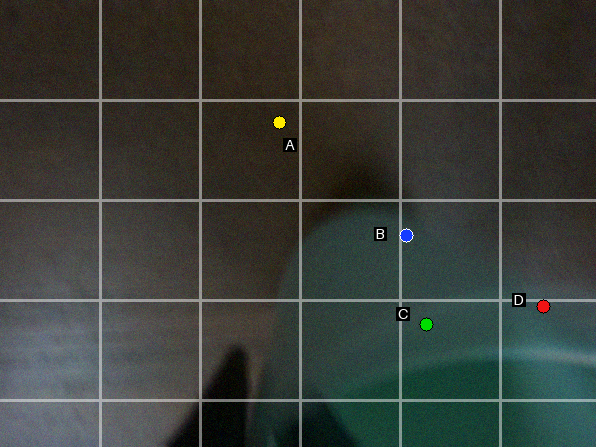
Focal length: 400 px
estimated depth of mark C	5.6 inches
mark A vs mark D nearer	Mark A
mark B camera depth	5.5 inches
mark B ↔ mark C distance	1.2 inches
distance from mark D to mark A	4.7 inches
